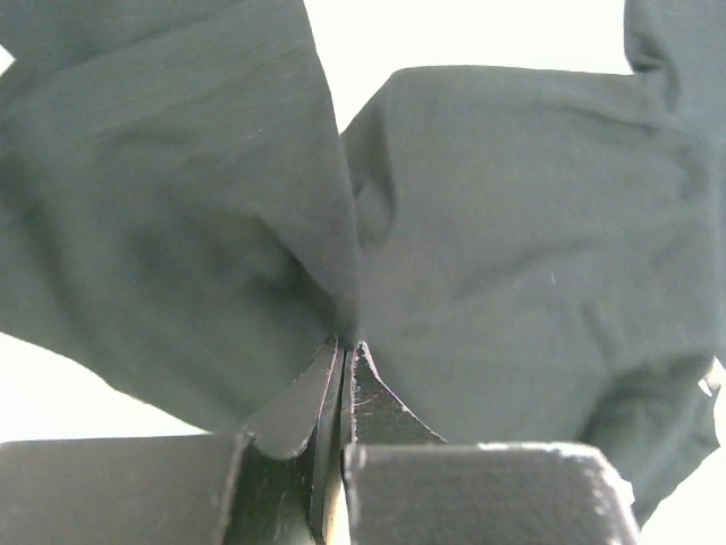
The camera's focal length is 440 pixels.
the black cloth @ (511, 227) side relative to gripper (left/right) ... Right
